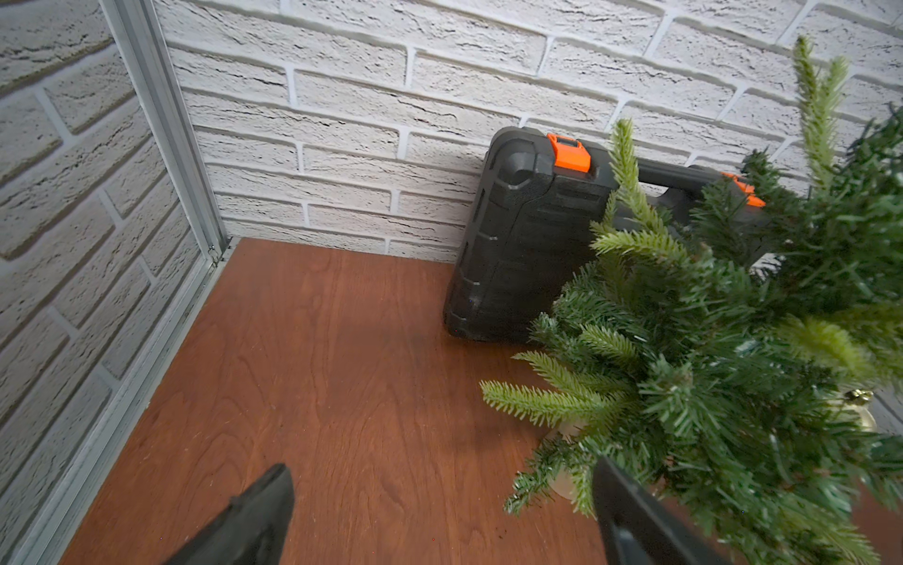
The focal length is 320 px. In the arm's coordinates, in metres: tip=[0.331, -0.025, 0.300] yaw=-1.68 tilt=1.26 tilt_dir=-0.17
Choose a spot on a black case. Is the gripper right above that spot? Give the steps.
Black case: pixel (525, 248)
Spot straight below the gripper: below the picture
Error right in the picture ≈ 0.110 m
Error up in the picture ≈ 0.250 m
Picture right, in the arm's axes = (cos(yaw), sin(yaw)) = (cos(-1.68), sin(-1.68)) = (-0.109, -0.994)
Picture up, in the arm's axes = (-sin(yaw), cos(yaw)) = (0.994, -0.109)
Move = error right · picture right + error up · picture up = 0.110 · (-0.109, -0.994) + 0.250 · (0.994, -0.109) = (0.237, -0.137) m
Target = tip + move = (0.331, -0.025) + (0.237, -0.137) = (0.568, -0.162) m
Length of the move = √(0.237² + (-0.137)²) = 0.274 m
Lined up (within 0.02 m)? 0.274 ≥ 0.02, so no
